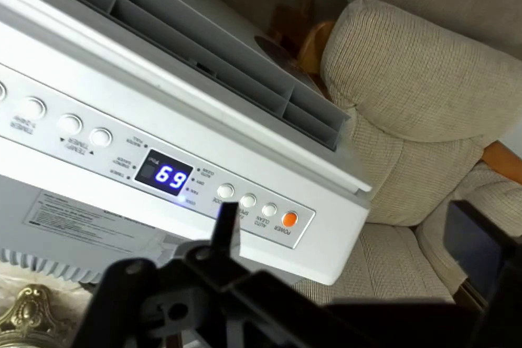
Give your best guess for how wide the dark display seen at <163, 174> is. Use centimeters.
4.0cm

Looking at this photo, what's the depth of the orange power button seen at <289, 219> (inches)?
15.3in

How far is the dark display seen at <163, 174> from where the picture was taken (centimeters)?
32.6cm

